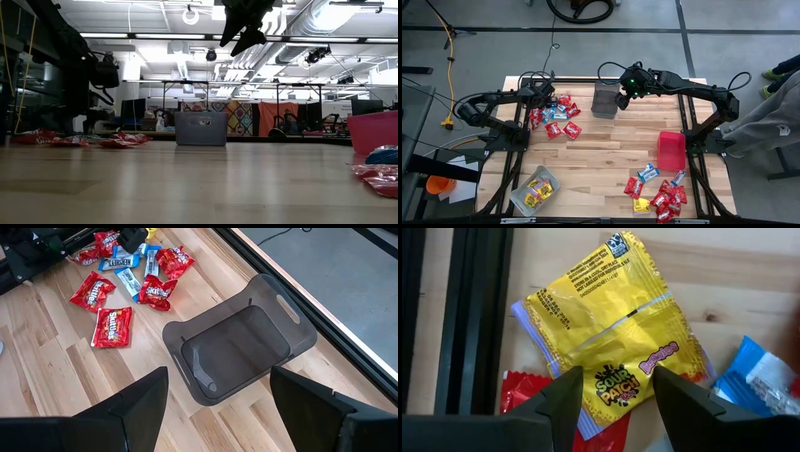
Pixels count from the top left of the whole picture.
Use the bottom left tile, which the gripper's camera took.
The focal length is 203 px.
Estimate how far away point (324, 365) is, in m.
0.342
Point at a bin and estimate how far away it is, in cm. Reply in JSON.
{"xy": [239, 349], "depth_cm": 36.6}
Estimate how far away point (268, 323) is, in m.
0.375
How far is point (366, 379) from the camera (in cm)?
32.8
